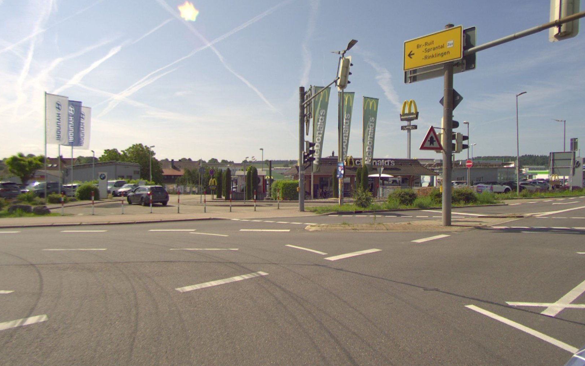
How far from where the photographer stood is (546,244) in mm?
8286

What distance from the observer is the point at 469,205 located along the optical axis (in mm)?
20453

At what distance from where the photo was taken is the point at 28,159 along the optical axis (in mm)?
31376

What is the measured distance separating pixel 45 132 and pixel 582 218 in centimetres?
3261

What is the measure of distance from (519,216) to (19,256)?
53.4 ft

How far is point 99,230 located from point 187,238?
4.46 metres

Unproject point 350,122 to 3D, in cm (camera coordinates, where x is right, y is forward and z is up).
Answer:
(497, 3062, 495)

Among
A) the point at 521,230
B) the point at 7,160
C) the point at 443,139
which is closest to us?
the point at 521,230

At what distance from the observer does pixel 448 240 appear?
8.93 meters

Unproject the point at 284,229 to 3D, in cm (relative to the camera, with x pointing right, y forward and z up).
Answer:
(-25, 1170, -144)

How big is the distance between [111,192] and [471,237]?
143 ft

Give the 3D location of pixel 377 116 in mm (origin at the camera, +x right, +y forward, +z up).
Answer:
(7818, 33021, 5843)

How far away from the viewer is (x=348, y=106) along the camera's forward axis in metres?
30.7

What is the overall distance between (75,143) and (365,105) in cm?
2505

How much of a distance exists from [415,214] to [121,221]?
1262cm

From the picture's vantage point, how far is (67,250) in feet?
28.0

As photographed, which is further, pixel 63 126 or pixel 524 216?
pixel 63 126

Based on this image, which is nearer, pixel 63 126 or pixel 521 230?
pixel 521 230

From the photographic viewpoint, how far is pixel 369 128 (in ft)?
108

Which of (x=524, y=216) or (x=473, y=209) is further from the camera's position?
(x=473, y=209)

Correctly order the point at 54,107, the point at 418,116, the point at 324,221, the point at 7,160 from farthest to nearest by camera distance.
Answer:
1. the point at 418,116
2. the point at 7,160
3. the point at 54,107
4. the point at 324,221

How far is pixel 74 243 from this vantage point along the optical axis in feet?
31.1

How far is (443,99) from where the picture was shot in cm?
1169
